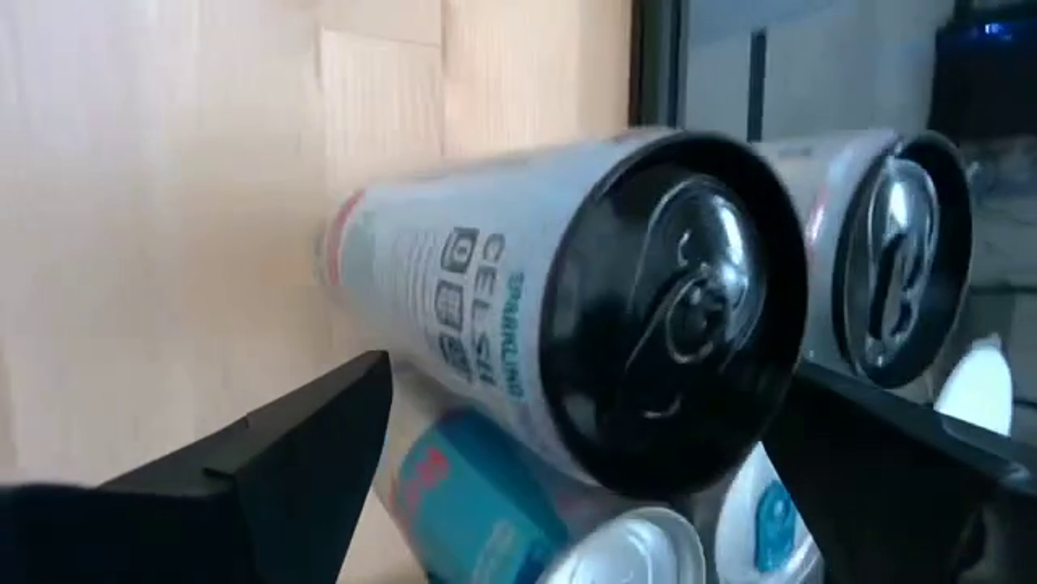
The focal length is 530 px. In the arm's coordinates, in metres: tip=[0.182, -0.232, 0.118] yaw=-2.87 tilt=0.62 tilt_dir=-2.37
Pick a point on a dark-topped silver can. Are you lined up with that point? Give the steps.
Dark-topped silver can: pixel (648, 326)
Spot straight below the gripper: (564, 385)
Error right in the picture ≈ 0.004 m
Error up in the picture ≈ 0.014 m
Picture right, in the arm's axes = (cos(yaw), sin(yaw)) = (cos(-2.87), sin(-2.87)) = (-0.963, -0.268)
Picture up, in the arm's axes = (-sin(yaw), cos(yaw)) = (0.268, -0.963)
Move = error right · picture right + error up · picture up = 0.004 · (-0.963, -0.268) + 0.014 · (0.268, -0.963) = (0.000, -0.015) m
Goal = tip + move = (0.182, -0.232) + (0.000, -0.015) = (0.182, -0.247) m
Distance to move = √(0.000² + (-0.015)²) = 0.015 m
Lined up (within 0.02 m)? 0.015 < 0.02, so yes
